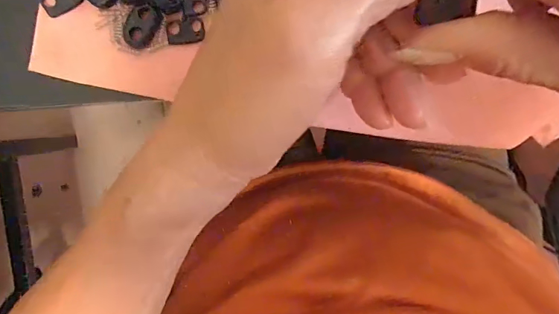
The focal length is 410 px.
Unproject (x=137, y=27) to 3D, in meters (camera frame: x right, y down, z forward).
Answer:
(-0.068, -0.062, 0.184)

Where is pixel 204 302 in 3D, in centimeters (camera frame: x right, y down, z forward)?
(-4.3, 7.9, 23.0)

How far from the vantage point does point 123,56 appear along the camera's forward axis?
18.5 centimetres

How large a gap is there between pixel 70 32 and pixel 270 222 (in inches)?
6.52

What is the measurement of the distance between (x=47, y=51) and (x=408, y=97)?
0.159m

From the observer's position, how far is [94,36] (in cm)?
18.2

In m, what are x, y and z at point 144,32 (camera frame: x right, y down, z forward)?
(-0.064, -0.060, 0.185)

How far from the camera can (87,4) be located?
18.0 centimetres

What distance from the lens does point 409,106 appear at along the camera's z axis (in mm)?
167

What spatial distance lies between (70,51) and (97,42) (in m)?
0.014

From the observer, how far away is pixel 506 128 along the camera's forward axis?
0.700 feet

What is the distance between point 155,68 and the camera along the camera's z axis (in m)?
0.188

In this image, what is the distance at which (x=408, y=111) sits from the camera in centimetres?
16.8

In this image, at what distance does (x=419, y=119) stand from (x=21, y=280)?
15.9cm

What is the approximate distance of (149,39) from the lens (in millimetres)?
186

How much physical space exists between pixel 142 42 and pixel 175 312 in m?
0.139

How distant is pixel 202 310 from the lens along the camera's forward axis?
0.747ft
